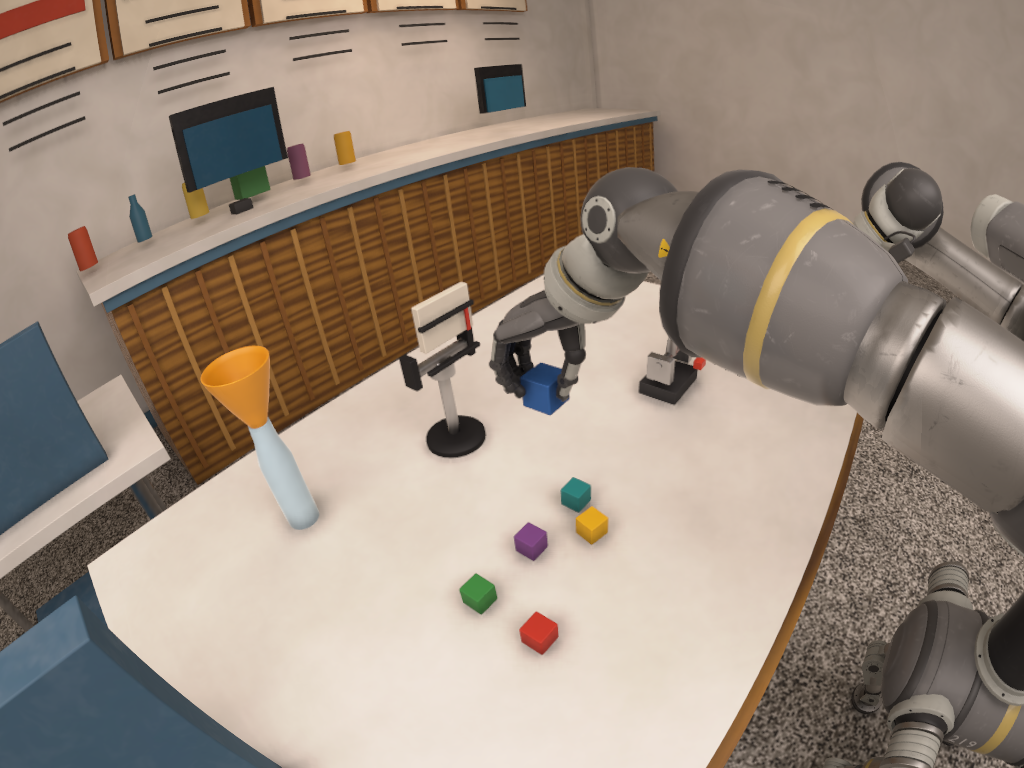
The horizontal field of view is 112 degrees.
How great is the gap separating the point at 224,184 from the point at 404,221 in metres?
1.079

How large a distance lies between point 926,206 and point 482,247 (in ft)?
9.157

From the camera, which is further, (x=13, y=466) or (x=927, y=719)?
(x=13, y=466)

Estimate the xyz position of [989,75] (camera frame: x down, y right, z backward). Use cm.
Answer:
(-236.2, 365.6, -228.4)

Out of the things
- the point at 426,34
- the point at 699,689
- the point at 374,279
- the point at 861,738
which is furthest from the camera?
the point at 426,34

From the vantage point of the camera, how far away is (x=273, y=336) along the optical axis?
218.6cm

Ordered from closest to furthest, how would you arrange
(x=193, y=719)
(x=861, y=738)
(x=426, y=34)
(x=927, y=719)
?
(x=193, y=719) → (x=927, y=719) → (x=861, y=738) → (x=426, y=34)

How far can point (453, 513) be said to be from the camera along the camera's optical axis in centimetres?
78.9

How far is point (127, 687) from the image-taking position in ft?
0.824

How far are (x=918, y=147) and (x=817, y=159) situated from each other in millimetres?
936

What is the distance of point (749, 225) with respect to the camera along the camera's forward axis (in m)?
0.222

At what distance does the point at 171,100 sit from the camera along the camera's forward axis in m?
2.028

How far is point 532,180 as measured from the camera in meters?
3.231

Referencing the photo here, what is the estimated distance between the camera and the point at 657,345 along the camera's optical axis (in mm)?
1145

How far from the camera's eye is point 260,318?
2108mm

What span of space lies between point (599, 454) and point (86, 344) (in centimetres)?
266.7

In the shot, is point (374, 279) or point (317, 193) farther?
point (374, 279)

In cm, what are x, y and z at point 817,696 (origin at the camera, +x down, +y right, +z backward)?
(84.5, 82.6, -106.8)

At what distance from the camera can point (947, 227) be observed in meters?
3.152

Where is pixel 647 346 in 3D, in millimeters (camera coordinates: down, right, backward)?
(-84, 304, -1146)

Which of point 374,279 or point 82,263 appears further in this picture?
point 374,279

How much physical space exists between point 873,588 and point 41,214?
12.266 ft

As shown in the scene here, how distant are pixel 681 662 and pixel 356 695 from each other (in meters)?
0.394
